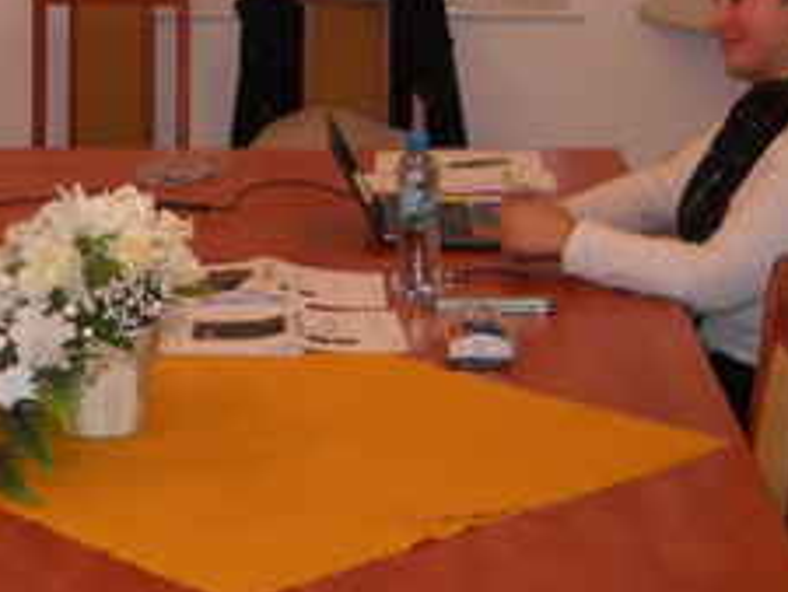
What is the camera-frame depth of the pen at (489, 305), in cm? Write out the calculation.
Edges: (437, 306), (555, 306)
Physical size across the line of sight ≈ 16.7 cm
Apparent size = 555 − 437 = 118 px
Focal length ≈ 2330 px
Distance from the camera = focal length × physical size ÷ apparent size = 2330 × 16.7 ÷ 118 = 329.8 cm
